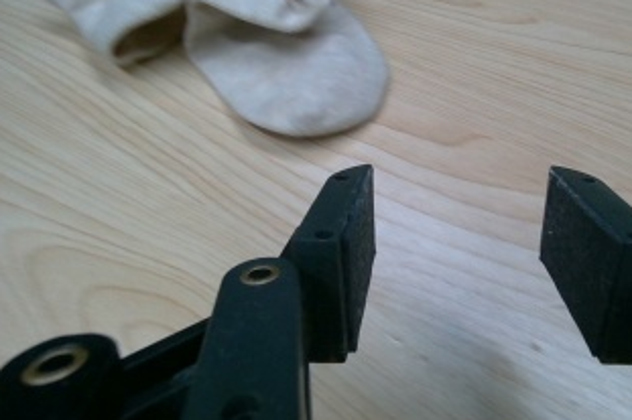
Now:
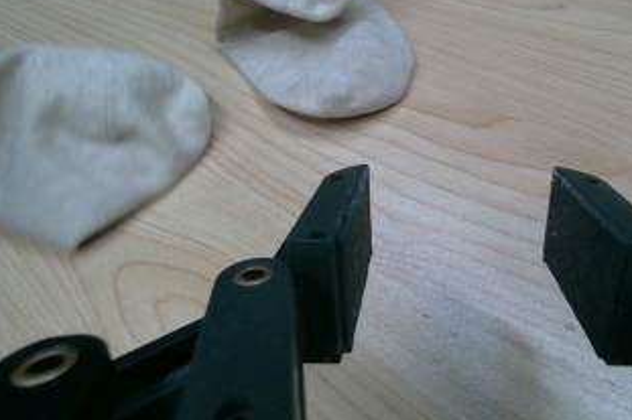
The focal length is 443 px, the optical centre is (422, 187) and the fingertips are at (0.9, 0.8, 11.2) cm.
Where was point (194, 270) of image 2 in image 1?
[165, 295]
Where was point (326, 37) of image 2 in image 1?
[298, 50]
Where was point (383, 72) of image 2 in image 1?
[356, 89]
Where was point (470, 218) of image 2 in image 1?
[441, 238]
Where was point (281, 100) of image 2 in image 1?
[254, 117]
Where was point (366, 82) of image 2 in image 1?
[340, 100]
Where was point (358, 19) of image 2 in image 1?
[331, 32]
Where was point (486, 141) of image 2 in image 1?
[457, 159]
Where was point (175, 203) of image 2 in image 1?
[144, 224]
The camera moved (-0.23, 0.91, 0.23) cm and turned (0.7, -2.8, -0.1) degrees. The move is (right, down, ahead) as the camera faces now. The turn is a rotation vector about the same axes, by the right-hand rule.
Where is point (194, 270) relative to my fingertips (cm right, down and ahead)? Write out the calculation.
In image 1: (165, 295)
Lens distortion: small
Corrected for the turn = (165, 295) rotated by (-0.7, 2.8, 0.1) degrees = (192, 297)
Parallax in y = 297 - 270 = 27 px
Pixels from centre = 297 - 187 = 110 px
Depth = (focal length × move down - pixels from centre × move ahead) / parallax = (443 × 0.91 - 110 × 0.23) / 27 = (403.13 - 25.3) / 27 = 377.83 / 27 = 14.0 cm
Right of the camera = (x - centre x) × depth / focal length = (194 - 422) × 14.0 / 443 = -7.2 cm
Down from the camera = (y - centre y) × depth / focal length = (270 - 187) × 14.0 / 443 = 2.6 cm
From the fingertips = (right, down, depth) - fingertips = (-7.2, 2.6, 14.0) - (0.9, 0.8, 11.2) = (-8.1, 1.8, 2.8) cm
If I closed now, would that point be between the fingertips? no
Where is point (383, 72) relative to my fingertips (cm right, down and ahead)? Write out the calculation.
In image 1: (356, 89)
Lens distortion: small
Corrected for the turn = (356, 89) rotated by (-0.7, 2.8, 0.1) degrees = (378, 95)
Parallax in y = 95 - 72 = 23 px
Pixels from centre = 95 - 187 = -92 px
Depth = (focal length × move down - pixels from centre × move ahead) / parallax = (443 × 0.91 - (-92) × 0.23) / 23 = (403.13 - (-21.16)) / 23 = 424.29 / 23 = 18.4 cm
Right of the camera = (x - centre x) × depth / focal length = (383 - 422) × 18.4 / 443 = -1.6 cm
Down from the camera = (y - centre y) × depth / focal length = (72 - 187) × 18.4 / 443 = -4.8 cm
From the fingertips = (right, down, depth) - fingertips = (-1.6, -4.8, 18.4) - (0.9, 0.8, 11.2) = (-2.5, -5.6, 7.2) cm
If I closed now, would that point be between the fingertips? no
